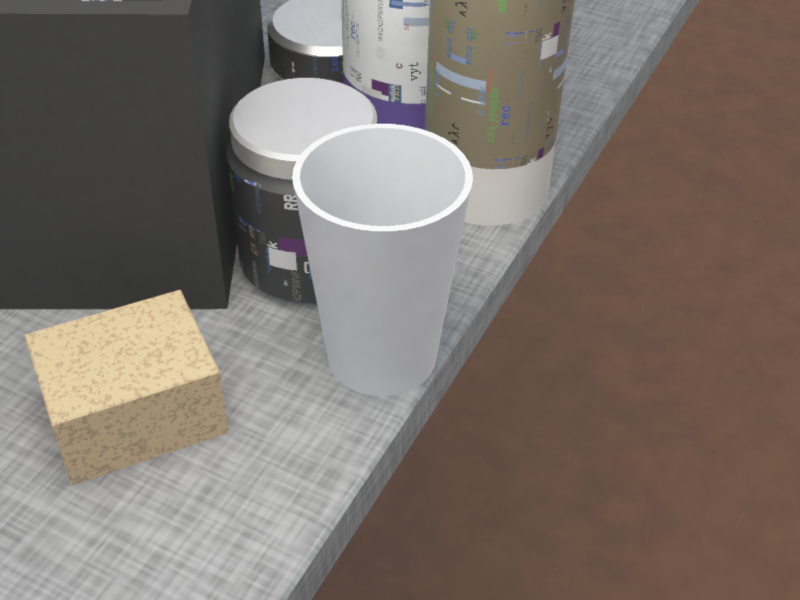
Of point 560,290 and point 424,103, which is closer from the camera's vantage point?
point 424,103

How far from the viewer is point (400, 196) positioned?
50.5 centimetres

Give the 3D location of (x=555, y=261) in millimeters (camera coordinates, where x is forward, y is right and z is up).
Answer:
(1978, 291, 72)

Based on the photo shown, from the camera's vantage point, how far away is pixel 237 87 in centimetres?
60.0

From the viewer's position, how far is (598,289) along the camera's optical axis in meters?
1.922

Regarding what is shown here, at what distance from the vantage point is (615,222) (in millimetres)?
2066

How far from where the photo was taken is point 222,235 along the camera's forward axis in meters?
0.541

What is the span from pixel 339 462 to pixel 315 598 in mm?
1027

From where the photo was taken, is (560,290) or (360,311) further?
(560,290)

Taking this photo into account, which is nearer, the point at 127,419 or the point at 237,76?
the point at 127,419

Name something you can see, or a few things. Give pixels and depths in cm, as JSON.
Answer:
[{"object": "box", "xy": [128, 385], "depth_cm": 46.0}]

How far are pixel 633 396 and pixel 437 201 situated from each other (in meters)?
1.307

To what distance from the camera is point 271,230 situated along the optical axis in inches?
20.69

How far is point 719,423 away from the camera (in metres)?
1.692

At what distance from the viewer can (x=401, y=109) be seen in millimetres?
637

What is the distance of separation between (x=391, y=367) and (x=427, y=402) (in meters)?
0.041

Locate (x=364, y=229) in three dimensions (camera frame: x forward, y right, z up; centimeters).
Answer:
(43.0, -1.4, 2.9)

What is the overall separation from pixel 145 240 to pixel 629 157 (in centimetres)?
182.8
